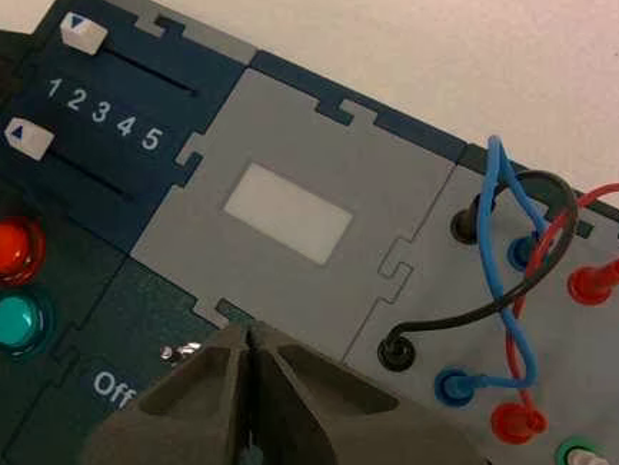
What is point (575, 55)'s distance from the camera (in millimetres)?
354

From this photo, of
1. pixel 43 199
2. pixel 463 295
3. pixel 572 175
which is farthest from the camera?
pixel 572 175

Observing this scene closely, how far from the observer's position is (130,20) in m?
0.281

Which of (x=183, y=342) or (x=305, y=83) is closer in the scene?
(x=183, y=342)

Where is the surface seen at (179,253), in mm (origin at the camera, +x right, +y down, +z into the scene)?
(-55, 9, 251)

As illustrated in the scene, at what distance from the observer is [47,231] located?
258 mm

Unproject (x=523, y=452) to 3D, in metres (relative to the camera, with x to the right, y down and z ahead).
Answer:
(0.073, 0.076, 0.223)

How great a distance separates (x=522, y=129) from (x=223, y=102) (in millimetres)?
168

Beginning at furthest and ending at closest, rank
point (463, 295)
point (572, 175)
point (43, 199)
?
point (572, 175), point (43, 199), point (463, 295)

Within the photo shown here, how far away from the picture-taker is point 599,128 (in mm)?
343

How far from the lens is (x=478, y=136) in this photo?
0.346 m

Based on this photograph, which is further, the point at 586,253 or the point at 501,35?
the point at 501,35

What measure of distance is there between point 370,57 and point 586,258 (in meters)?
0.179

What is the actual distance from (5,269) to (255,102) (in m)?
0.131

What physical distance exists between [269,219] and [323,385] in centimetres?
15.3

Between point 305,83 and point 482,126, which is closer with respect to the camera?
point 305,83

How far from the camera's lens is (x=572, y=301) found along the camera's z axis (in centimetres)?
23.6

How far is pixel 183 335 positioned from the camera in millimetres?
242

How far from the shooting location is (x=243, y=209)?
0.254 m

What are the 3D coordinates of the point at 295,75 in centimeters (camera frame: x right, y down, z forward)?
(-0.7, -6.8, 26.8)

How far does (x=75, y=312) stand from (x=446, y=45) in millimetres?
252

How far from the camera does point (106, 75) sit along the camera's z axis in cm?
27.5

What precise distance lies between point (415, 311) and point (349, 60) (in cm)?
18.1
